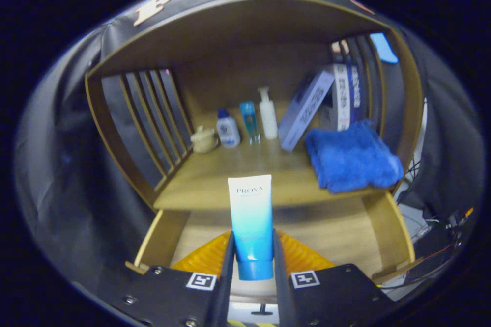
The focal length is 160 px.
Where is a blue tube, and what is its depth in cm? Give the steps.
Position in the image: (251, 188)
Edges: (232, 228), (272, 227)
Size in the image = √((272 − 232)² + (228 − 227)²) = 40 px
Actual size ≈ 3.4 cm
Depth = focal length × actual size ÷ size in the image = 160 × 3.4 ÷ 40 = 13.6 cm
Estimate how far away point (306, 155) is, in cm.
38.7
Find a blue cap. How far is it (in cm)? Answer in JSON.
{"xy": [255, 270], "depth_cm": 11.5}
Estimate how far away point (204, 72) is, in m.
0.41
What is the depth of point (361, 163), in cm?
23.4
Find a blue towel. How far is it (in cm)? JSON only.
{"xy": [354, 160], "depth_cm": 24.4}
